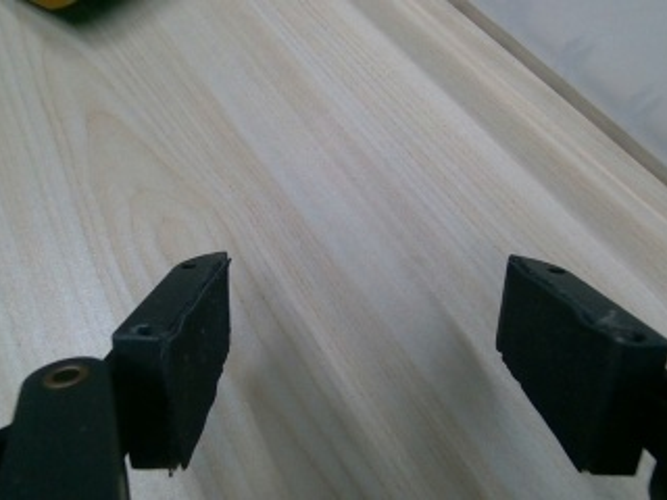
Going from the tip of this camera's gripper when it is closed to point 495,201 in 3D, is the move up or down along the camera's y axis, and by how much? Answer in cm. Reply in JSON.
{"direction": "up", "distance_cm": 2.3}

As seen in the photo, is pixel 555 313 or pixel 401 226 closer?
pixel 555 313

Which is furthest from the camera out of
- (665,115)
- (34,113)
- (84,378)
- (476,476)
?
(34,113)

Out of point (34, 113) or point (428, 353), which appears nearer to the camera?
point (428, 353)

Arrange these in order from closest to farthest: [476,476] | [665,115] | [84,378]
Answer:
[84,378] < [476,476] < [665,115]

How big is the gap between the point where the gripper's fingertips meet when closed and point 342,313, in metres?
0.015

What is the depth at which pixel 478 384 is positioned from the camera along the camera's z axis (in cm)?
11.8

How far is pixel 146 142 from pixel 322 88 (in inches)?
2.42

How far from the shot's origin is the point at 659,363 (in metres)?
0.065

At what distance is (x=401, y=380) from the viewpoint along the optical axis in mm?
118

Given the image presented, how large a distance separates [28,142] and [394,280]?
0.420 ft

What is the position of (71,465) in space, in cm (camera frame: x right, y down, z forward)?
(-2.8, 2.3, 4.7)

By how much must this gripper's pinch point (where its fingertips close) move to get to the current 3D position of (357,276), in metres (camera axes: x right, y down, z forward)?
(0.001, -0.001, 0.016)

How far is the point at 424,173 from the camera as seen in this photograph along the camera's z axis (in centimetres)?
14.3

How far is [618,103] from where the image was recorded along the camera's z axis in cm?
14.1

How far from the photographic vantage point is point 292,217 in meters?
0.136

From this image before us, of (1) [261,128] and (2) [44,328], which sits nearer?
(2) [44,328]

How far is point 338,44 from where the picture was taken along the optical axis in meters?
0.164

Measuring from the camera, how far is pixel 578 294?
7.9 cm

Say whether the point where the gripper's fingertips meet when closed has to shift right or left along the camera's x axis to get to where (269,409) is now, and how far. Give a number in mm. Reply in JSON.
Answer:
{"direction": "left", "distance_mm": 22}

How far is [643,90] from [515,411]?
9.8 cm

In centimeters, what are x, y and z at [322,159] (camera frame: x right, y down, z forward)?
(-0.4, -2.9, 14.4)

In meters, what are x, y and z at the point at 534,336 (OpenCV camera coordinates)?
(0.038, 0.016, 0.087)

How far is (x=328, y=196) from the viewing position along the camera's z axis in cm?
13.9

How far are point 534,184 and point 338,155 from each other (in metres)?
0.061

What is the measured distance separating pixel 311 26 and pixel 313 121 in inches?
1.74

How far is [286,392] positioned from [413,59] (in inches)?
4.76
